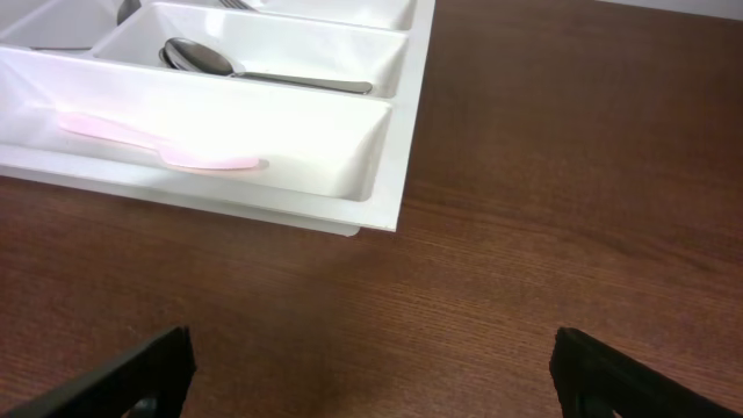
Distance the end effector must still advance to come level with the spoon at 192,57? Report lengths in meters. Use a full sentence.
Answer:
The gripper's remaining advance to be level with the spoon at 192,57 is 0.285 meters.
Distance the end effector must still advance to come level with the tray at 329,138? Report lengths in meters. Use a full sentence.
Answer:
The gripper's remaining advance to be level with the tray at 329,138 is 0.219 meters.
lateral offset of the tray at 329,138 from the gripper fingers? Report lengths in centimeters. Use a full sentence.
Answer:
Relative to the jaws, the side-to-side position of the tray at 329,138 is 3.2 centimeters to the left.
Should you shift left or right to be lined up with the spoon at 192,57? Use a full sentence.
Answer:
The spoon at 192,57 is positioned to the gripper's left.
